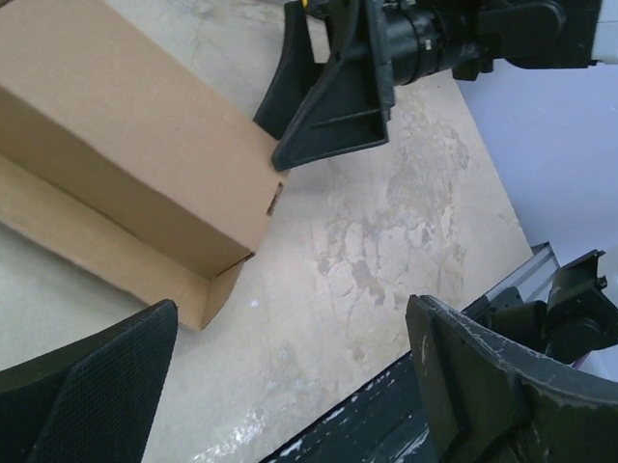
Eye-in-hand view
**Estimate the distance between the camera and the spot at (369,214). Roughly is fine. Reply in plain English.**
It's about 42 cm away.

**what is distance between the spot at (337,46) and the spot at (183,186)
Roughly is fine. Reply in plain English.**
My estimate is 13 cm.

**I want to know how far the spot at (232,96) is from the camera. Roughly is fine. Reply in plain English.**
The spot at (232,96) sits about 36 cm away.

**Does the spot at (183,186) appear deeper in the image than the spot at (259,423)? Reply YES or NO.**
NO

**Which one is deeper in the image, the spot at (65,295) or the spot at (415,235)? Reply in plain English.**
The spot at (415,235) is more distant.

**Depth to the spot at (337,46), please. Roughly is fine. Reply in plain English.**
26 cm, roughly.

